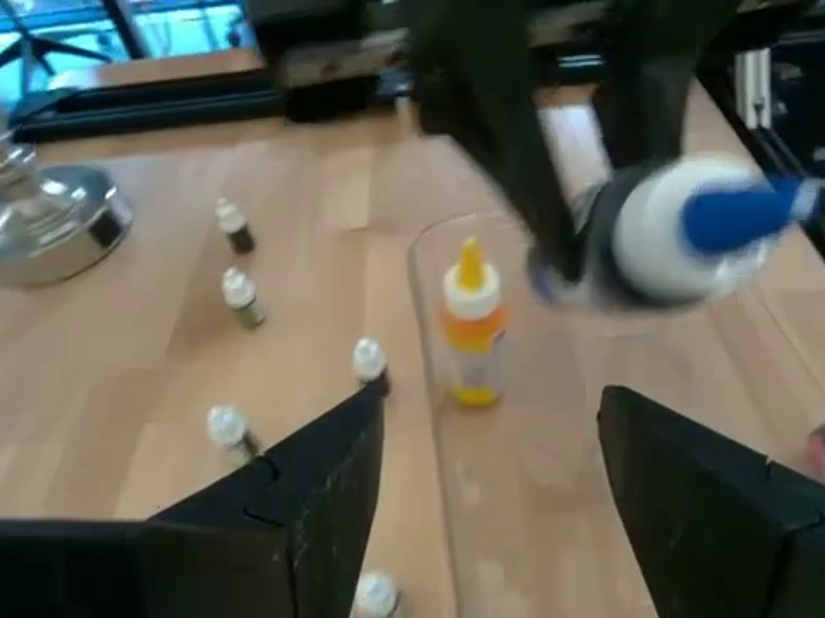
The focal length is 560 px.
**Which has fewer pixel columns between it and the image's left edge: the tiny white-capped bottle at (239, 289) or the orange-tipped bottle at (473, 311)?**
The tiny white-capped bottle.

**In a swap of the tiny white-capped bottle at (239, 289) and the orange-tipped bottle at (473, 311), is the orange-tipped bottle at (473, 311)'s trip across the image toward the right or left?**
Left.

